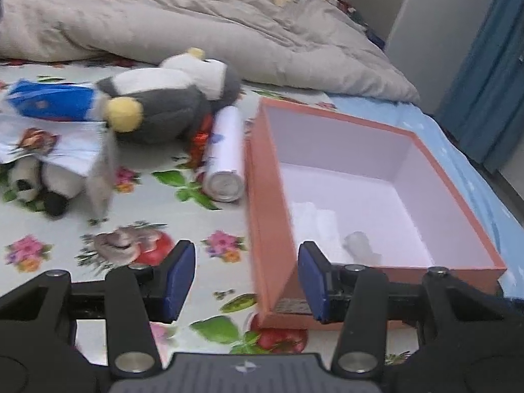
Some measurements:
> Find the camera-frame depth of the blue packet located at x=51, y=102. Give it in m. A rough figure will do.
0.47 meters
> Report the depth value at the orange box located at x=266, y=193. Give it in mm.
466 millimeters
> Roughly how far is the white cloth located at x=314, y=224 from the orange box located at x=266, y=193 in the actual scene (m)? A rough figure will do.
0.13 meters
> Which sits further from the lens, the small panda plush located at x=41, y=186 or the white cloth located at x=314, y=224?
The white cloth
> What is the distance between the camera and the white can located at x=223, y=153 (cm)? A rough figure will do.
57 centimeters
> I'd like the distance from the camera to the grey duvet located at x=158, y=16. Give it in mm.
819 millimeters
